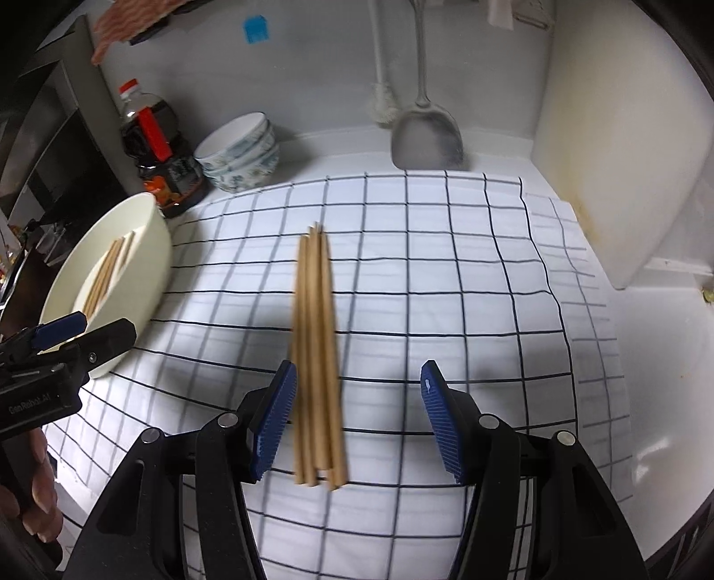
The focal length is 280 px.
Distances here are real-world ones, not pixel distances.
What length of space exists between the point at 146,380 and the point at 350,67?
0.46m

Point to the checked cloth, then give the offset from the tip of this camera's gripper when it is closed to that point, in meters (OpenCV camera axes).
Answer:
(446,290), offset (0.076, -0.048, 0.102)

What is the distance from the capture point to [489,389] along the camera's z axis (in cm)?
18.2

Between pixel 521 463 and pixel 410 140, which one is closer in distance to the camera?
pixel 521 463

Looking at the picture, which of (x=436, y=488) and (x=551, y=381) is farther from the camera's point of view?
(x=551, y=381)

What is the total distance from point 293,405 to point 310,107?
1.307 ft

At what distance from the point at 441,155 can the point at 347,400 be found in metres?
0.30

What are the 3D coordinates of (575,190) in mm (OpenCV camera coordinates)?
(280, -147, 250)

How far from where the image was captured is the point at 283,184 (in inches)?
12.83

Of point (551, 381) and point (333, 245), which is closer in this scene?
point (551, 381)

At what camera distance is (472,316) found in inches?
8.45

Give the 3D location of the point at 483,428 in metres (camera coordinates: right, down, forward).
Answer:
(0.038, 0.038, 0.071)

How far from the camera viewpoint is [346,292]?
24.5 centimetres

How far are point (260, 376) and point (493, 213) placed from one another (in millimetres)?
287

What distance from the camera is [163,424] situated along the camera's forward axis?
190 millimetres

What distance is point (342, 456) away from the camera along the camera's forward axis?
0.17 meters

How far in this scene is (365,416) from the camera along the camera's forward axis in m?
0.19

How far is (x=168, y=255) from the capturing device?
0.916 feet
